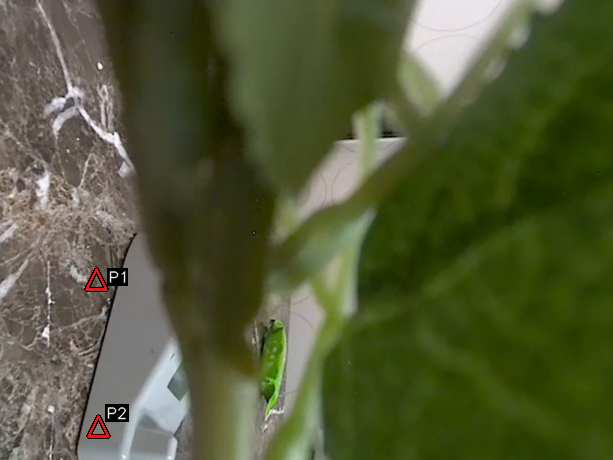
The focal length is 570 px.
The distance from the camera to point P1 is 276 millimeters.
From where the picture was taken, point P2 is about 258 millimeters away.
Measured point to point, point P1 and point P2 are 65 millimeters apart.
